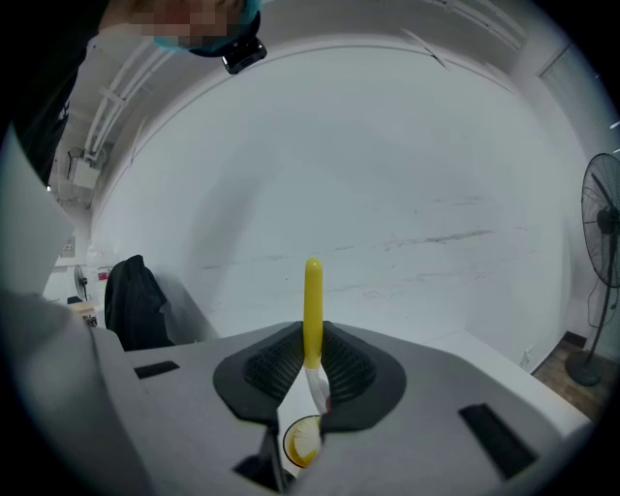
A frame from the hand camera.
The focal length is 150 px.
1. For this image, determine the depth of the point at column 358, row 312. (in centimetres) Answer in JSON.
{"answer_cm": 37.8}
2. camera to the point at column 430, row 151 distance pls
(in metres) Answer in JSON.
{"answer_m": 0.349}
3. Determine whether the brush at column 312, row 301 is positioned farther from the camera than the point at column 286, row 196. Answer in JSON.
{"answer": false}
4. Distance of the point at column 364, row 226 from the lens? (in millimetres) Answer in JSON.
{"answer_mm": 382}
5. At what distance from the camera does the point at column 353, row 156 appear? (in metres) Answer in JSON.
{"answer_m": 0.391}
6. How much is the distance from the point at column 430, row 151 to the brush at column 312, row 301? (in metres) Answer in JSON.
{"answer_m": 0.580}
